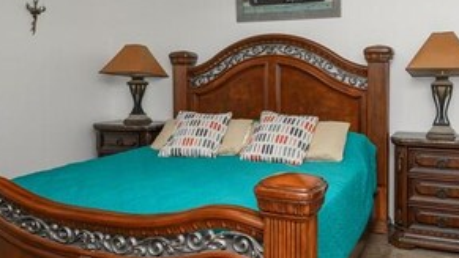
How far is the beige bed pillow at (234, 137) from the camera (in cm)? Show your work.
Edges: (244, 118), (229, 155)
Physical size: about 31.6 cm
Size in the image = sqrt((244 - 229)^2 + (155 - 118)^2) = 40 px
Focal length: about 420 px
Distance from the camera = focal length * physical size / size in the image = 420 * 31.6 / 40 = 331.8 cm
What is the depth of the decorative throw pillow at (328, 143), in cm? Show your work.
Edges: (306, 159), (349, 124)
Physical size: about 39.9 cm
Size in the image = sqrt((349 - 306)^2 + (159 - 124)^2) = 55 px
Distance from the camera = focal length * physical size / size in the image = 420 * 39.9 / 55 = 304.7 cm
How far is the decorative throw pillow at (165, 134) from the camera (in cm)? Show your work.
Edges: (175, 119), (154, 149)
Physical size: about 31.1 cm
Size in the image = sqrt((175 - 154)^2 + (149 - 119)^2) = 37 px
Distance from the camera = focal length * physical size / size in the image = 420 * 31.1 / 37 = 353.0 cm
